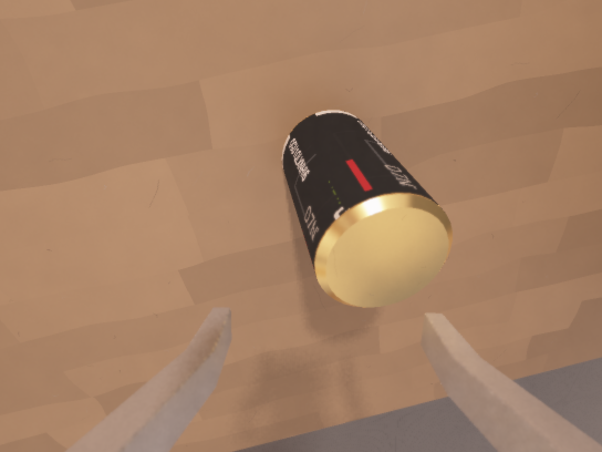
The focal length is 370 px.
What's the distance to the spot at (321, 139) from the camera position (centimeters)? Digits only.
21.4

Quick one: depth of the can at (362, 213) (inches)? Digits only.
6.1

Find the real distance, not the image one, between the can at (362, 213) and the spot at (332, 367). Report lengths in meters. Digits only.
0.308

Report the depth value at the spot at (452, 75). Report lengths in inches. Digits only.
10.0

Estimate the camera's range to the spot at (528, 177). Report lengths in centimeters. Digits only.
31.4

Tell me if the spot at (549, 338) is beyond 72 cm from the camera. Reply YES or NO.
NO

